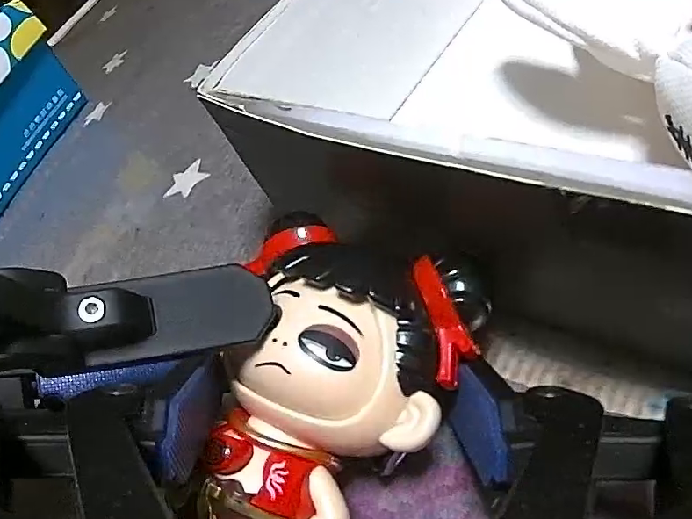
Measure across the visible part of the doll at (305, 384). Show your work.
Actual span ≈ 4.6 cm
Edges: (226, 365), (441, 417)
Span in pixels = √((441 - 226)² + (417 - 365)²) = 221 px
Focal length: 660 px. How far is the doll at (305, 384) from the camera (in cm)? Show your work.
Depth = focal length × actual span / span in pixels = 660 × 4.6 / 221 = 13.7 cm
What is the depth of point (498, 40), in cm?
26.9
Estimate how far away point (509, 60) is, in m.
0.257
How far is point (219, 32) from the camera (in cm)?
41.5
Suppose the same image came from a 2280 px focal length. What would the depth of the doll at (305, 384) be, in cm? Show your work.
Depth = focal length × actual span / span in pixels = 2280 × 4.6 / 221 = 47.5 cm
